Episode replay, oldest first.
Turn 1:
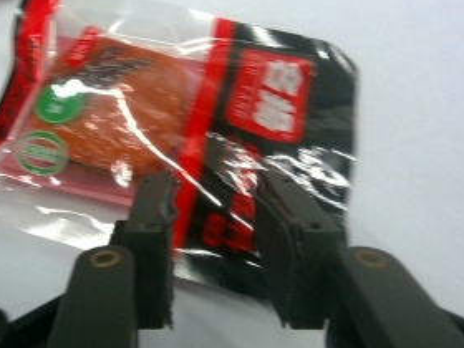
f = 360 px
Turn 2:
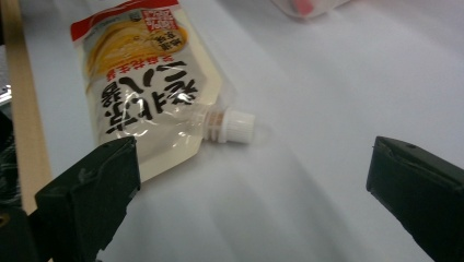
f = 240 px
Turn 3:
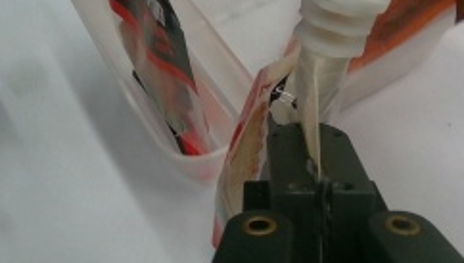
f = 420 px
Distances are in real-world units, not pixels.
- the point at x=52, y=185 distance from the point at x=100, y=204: 1.4 inches
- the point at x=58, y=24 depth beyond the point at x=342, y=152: 10.4 inches
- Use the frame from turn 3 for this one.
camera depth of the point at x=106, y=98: 12.4 inches
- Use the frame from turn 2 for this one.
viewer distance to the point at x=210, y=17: 7.9 inches
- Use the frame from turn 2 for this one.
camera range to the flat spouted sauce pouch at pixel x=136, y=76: 6.0 inches
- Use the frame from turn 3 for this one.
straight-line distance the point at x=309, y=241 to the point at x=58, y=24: 13.3 inches
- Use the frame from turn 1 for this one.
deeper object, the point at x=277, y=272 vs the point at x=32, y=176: The point at x=32, y=176
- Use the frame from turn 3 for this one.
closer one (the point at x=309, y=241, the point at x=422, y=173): The point at x=309, y=241
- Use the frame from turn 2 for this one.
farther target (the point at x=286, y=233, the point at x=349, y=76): The point at x=349, y=76
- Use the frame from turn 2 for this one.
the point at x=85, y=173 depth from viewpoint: 2.5 inches
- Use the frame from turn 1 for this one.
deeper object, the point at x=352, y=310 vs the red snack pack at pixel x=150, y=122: The red snack pack at pixel x=150, y=122
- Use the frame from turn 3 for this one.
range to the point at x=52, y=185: 11.0 inches
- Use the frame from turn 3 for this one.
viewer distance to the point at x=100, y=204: 10.7 inches
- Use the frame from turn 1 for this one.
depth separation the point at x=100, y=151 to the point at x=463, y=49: 2.3 inches
